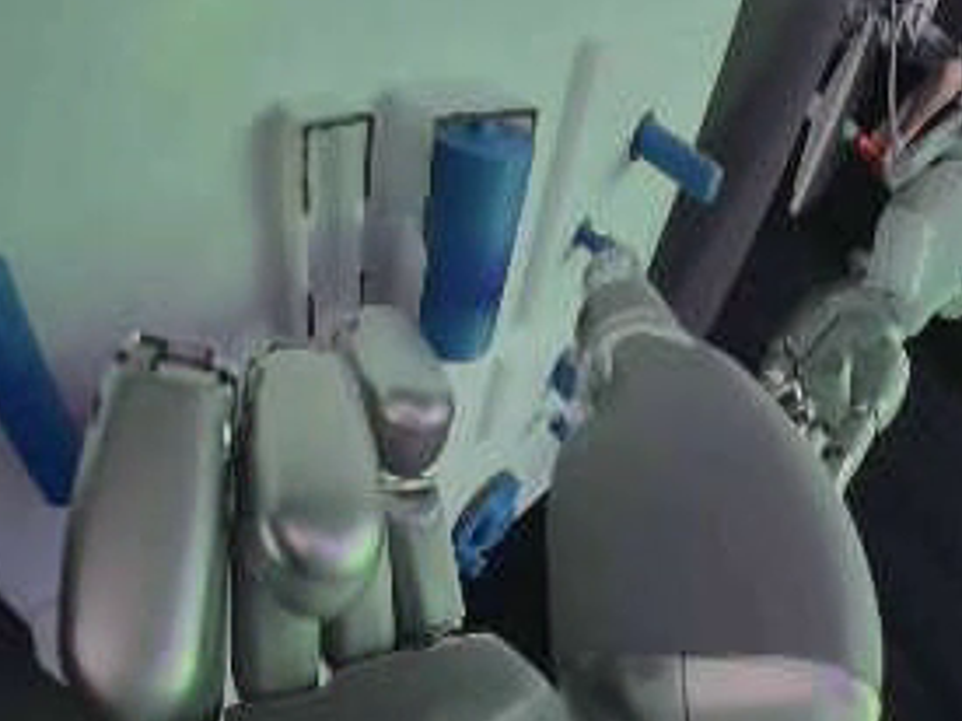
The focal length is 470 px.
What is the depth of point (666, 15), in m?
0.189
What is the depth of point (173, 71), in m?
0.079
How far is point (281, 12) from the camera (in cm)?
8.9
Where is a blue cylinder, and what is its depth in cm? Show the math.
Pixel: (470, 229)
Endpoints: (425, 228), (515, 239)
Apparent size = sqrt((515 - 425)^2 + (239 - 228)^2) = 91 px
Physical size ≈ 2.6 cm
Distance = focal length * physical size / apparent size = 470 * 2.6 / 91 = 13.4 cm
